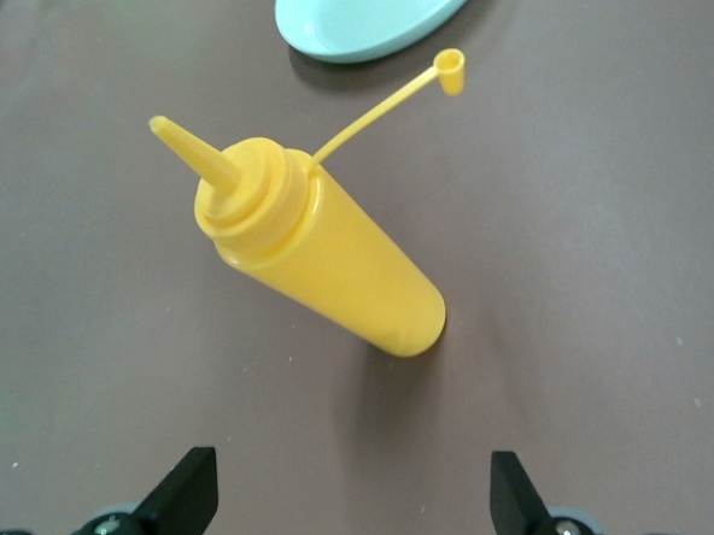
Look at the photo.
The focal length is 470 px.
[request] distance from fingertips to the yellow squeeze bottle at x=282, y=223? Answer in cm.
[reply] 8.6 centimeters
